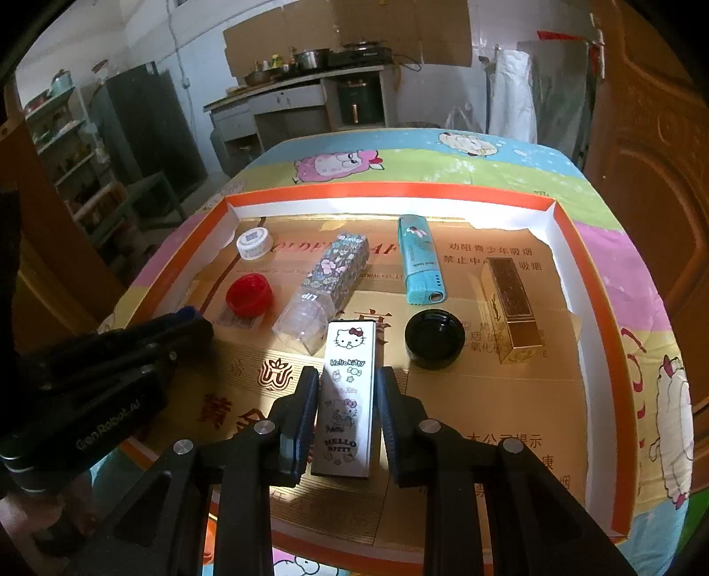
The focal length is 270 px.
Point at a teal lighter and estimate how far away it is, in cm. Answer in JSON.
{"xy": [422, 270], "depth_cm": 15.4}
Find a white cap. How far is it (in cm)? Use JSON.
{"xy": [255, 243], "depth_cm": 20.3}
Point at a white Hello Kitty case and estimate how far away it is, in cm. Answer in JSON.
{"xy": [343, 429], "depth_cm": 10.6}
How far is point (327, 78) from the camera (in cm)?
109.8
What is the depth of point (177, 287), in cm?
19.1
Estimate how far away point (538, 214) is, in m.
0.17
